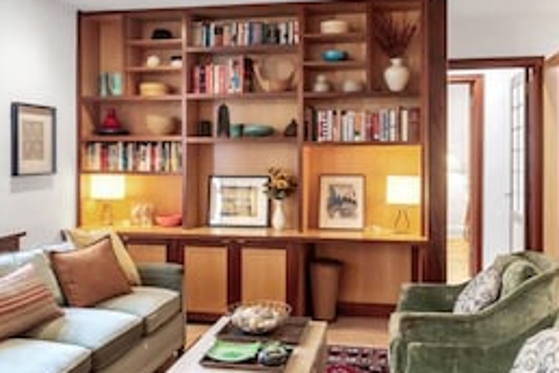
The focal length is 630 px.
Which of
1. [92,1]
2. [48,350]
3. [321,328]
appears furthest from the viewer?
[92,1]

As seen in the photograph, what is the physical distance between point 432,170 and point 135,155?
8.19 feet

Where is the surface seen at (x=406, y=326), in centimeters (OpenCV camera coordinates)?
(58, 64, 299)

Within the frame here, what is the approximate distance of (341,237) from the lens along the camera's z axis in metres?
4.93

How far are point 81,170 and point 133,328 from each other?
2.54 meters

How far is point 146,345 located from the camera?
11.6 feet

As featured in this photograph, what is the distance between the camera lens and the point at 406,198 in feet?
17.0

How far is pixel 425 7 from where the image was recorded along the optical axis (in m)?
4.85

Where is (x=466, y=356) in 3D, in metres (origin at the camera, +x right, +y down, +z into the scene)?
(0.76, 0.69, 2.68)

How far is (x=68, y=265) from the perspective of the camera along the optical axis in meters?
3.63

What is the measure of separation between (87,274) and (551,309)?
2.45 metres

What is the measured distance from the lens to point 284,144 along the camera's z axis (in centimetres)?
542

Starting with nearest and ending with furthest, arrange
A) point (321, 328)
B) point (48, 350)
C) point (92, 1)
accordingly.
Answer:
point (48, 350), point (321, 328), point (92, 1)

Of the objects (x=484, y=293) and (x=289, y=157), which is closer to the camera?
(x=484, y=293)

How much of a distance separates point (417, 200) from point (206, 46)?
7.12 ft

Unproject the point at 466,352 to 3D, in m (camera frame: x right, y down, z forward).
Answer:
(0.77, 0.68, 2.68)

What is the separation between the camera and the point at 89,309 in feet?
11.7

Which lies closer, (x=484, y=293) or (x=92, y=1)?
(x=484, y=293)

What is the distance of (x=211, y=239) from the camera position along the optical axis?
5006mm

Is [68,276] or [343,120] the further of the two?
[343,120]

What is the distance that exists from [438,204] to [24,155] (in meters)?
3.13

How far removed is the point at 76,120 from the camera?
5.43 metres

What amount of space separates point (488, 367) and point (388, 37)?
3.18 meters
